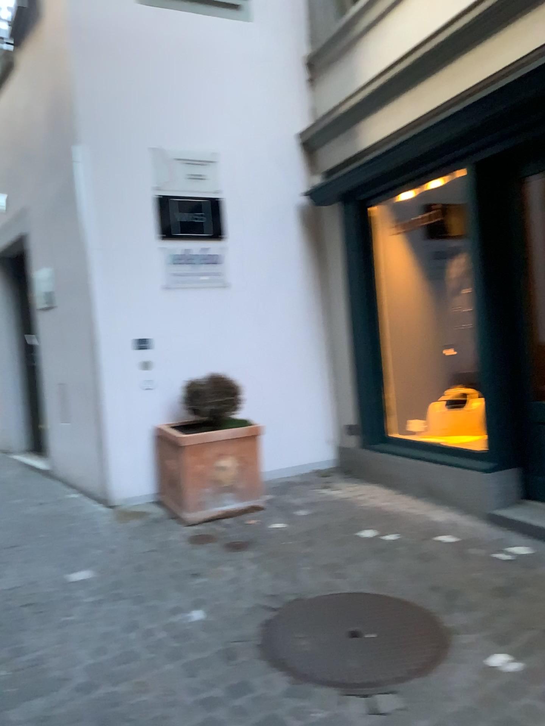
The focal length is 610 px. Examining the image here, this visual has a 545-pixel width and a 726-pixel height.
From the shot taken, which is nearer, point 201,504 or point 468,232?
point 468,232

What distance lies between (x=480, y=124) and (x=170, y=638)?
285cm

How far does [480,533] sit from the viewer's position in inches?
127

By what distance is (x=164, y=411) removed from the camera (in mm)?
4352

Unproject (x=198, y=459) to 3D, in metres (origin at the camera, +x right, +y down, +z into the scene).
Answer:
(-0.46, 0.66, 3.85)

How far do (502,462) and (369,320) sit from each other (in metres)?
1.46

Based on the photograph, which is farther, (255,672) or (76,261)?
(76,261)

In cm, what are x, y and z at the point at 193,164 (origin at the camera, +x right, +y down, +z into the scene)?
(-57, -139, 442)

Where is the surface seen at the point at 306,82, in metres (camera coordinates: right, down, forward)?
(0.28, -2.16, 4.78)

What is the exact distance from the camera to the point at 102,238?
4.20 m

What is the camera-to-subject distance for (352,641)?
90.5 inches

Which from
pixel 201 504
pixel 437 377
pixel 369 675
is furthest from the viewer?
pixel 437 377

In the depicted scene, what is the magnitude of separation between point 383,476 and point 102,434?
6.41 ft

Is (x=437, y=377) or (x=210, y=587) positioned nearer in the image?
(x=210, y=587)

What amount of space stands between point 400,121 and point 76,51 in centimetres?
223

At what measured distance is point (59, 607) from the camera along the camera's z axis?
272 centimetres

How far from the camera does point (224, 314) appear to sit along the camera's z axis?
4.53 m

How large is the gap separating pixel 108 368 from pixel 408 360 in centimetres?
215

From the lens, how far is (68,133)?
4062mm

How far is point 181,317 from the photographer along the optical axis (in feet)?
14.4

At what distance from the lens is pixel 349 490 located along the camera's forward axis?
4191mm

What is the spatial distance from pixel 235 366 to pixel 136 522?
4.41 feet

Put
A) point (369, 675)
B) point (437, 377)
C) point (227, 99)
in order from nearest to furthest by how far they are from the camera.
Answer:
point (369, 675), point (437, 377), point (227, 99)
